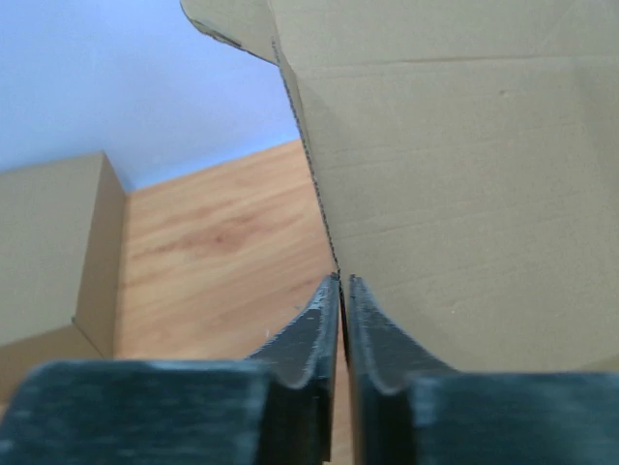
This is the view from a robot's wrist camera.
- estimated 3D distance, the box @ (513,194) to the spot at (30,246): 38.7 cm
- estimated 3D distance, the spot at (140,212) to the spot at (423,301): 40.2 cm
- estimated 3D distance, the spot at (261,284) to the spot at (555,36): 30.1 cm
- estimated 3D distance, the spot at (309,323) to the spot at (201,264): 34.6 cm
